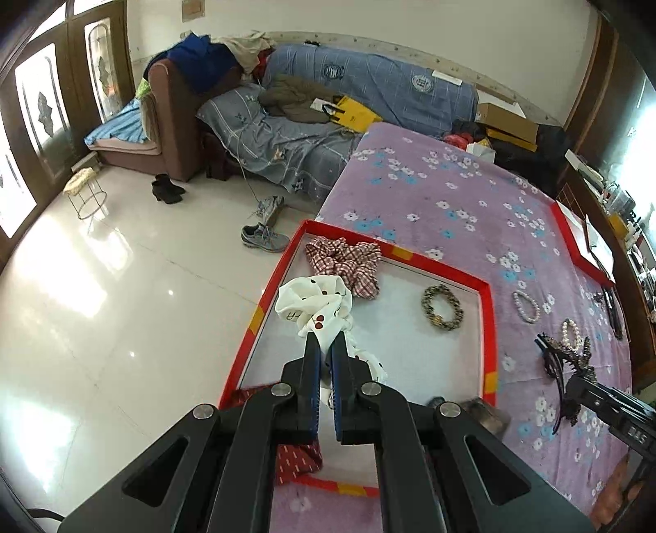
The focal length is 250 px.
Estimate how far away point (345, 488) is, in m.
0.153
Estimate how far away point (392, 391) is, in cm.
7.6
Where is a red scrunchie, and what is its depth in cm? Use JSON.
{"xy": [294, 459], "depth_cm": 14.4}
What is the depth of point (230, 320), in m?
1.061
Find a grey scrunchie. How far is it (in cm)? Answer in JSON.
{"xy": [484, 412], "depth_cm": 16.7}
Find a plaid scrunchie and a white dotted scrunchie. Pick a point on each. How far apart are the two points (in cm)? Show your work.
Plaid scrunchie: pixel (349, 263), depth ≈ 25.9 cm
White dotted scrunchie: pixel (315, 312), depth ≈ 12.8 cm
Offset in the image plane ≈ 4.2 cm
Depth offset = 25.9 − 12.8 = 13.1 cm
Total distance = √(offset in the image plane² + depth offset²) = √(4.2² + 13.1²) = 13.8 cm
